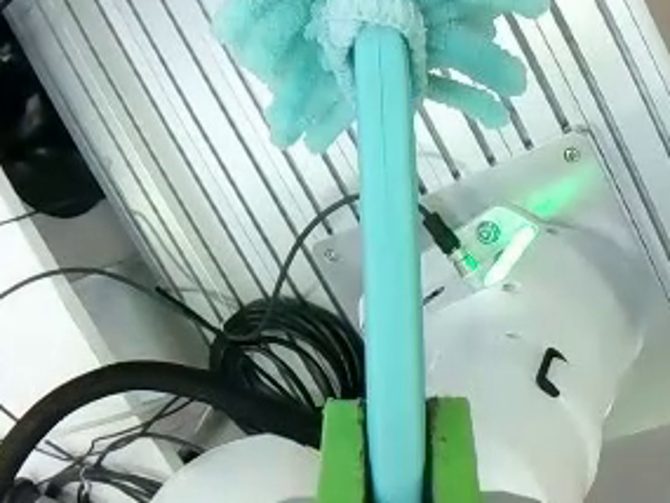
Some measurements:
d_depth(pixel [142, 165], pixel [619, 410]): 0.095 m.
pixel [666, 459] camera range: 1.487 m.
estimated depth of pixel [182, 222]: 0.726 m.
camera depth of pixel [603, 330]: 0.523 m.
